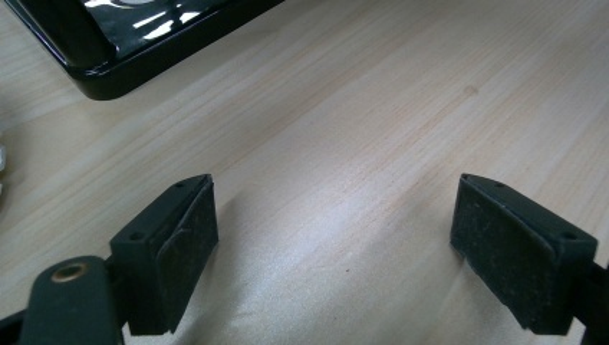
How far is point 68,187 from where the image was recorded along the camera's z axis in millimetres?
111

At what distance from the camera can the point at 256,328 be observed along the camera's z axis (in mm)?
90

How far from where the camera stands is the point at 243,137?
122 millimetres

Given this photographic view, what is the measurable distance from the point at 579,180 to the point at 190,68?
16.2cm

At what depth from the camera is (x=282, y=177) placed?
0.374 feet

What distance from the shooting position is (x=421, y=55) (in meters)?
0.14

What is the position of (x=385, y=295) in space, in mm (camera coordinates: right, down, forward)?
(25, 37, 95)

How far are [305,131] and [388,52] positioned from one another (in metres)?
0.06

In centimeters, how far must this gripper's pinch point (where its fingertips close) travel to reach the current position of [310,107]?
3.9

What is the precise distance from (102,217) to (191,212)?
52mm

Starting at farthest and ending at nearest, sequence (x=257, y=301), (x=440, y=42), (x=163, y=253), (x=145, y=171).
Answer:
(x=440, y=42)
(x=145, y=171)
(x=257, y=301)
(x=163, y=253)

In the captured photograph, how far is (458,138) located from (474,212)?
5.3 centimetres

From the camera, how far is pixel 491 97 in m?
0.13

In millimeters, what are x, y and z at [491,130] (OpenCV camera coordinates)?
(75, -17, 124)

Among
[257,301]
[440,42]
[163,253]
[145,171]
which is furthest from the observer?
[440,42]

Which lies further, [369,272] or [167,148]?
[167,148]

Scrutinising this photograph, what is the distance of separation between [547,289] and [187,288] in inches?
2.94

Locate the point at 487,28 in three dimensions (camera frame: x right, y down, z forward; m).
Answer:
(0.091, -0.072, 0.154)

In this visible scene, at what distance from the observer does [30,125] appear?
0.407ft

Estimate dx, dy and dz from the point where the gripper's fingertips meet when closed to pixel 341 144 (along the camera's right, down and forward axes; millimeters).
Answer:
(4, -18, 7)

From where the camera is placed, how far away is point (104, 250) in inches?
3.96

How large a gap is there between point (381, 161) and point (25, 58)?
0.544 feet

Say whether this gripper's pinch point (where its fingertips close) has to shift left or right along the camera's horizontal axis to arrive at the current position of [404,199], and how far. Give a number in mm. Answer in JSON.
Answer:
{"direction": "right", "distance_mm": 25}

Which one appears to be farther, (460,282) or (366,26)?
(366,26)

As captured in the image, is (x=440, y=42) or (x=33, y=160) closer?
(x=33, y=160)

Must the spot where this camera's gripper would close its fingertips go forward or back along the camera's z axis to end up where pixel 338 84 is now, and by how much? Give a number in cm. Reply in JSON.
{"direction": "forward", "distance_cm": 2.3}

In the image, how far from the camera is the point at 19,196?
0.359 feet
